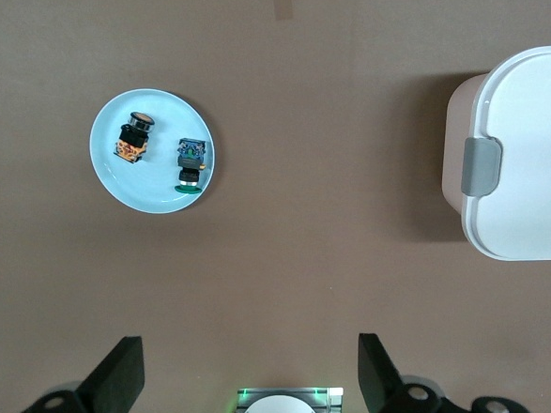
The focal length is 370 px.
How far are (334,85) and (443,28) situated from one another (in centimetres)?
16.3

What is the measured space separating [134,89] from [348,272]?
437 millimetres

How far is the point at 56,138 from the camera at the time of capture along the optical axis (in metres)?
0.546

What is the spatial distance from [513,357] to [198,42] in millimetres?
749

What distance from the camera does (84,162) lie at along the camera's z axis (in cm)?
55.8

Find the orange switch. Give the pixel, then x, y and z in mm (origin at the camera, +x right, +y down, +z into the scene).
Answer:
(133, 139), at (-201, -95, 514)

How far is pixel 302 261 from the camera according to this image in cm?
60.1

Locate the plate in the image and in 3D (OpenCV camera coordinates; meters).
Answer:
(152, 191), at (-0.192, -0.024, 0.566)

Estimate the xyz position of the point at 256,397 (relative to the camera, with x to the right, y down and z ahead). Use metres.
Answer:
(-0.036, 0.364, 0.692)

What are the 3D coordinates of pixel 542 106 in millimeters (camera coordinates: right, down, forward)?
(274, -103, 369)

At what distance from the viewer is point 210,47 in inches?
19.79

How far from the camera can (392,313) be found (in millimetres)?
628

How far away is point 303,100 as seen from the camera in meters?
0.523

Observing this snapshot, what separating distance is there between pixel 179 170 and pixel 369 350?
47.1 cm

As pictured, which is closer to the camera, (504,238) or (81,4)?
(504,238)

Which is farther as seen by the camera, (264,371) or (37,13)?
(264,371)

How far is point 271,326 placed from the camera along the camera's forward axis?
0.642 meters

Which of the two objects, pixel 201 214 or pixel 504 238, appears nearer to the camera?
pixel 504 238

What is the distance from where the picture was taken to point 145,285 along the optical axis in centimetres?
62.2
